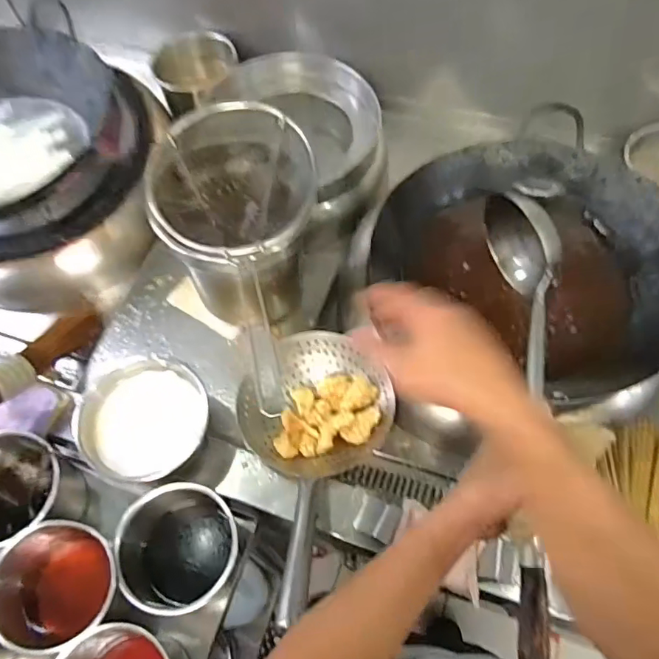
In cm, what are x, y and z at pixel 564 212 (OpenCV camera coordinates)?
(35.3, -16.9, 81.0)

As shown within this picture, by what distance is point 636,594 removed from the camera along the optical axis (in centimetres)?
32.1

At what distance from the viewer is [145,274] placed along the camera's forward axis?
0.958 meters

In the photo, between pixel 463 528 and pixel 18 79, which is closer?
pixel 463 528

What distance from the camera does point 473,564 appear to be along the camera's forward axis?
0.634 meters

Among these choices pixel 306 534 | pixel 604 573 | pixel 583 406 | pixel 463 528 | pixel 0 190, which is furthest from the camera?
pixel 0 190

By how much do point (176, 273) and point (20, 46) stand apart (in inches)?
18.84

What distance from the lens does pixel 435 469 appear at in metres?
0.789

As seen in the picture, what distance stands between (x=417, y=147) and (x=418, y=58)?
0.515ft

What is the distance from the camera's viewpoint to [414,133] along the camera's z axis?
111.8 cm

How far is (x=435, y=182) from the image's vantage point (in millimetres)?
811

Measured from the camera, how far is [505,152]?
84.3cm

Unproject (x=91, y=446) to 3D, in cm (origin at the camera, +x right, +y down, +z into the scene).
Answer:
(-33.5, 16.8, 70.0)

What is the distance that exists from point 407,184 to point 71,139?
0.625 m

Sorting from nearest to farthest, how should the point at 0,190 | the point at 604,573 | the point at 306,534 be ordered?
1. the point at 604,573
2. the point at 306,534
3. the point at 0,190

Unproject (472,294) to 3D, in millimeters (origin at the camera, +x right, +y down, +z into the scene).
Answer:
(211, -46, 774)

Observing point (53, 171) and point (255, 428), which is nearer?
point (255, 428)

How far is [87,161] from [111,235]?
0.140 metres

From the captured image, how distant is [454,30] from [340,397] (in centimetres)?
67.6

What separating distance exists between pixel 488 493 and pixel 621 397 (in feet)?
1.283

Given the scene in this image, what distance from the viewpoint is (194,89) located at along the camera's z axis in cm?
108.9

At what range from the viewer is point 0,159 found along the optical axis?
96.8 centimetres

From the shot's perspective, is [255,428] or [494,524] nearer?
[494,524]
